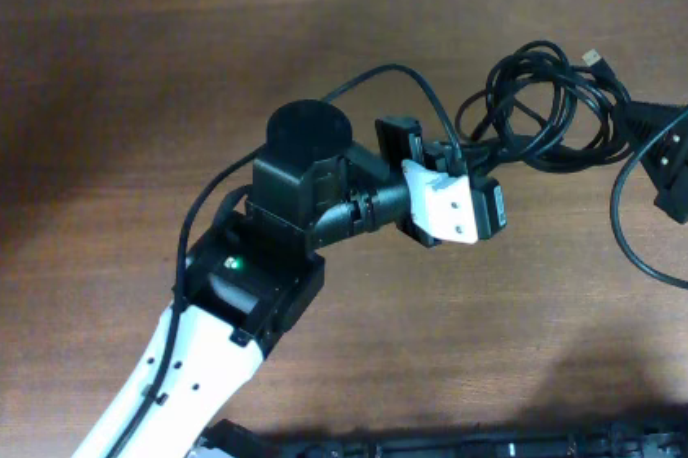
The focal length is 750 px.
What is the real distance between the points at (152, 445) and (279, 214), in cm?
15.9
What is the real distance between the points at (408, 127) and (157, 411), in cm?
25.6
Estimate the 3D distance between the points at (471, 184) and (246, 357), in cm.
22.1
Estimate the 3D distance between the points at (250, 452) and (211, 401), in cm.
24.5
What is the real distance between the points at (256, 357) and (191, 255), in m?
0.085
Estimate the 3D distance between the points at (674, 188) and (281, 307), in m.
0.297
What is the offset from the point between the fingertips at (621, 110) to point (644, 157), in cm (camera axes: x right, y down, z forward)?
1.3, 3.9, -1.9
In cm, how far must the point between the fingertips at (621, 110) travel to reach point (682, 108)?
4.9
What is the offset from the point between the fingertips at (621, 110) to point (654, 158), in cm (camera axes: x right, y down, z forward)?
2.0, 4.0, -2.4
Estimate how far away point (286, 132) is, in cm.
48.6
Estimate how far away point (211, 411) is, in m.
0.481
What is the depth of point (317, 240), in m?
0.548
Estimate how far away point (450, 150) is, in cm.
57.8
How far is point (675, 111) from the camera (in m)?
0.574
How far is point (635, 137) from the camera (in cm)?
59.8
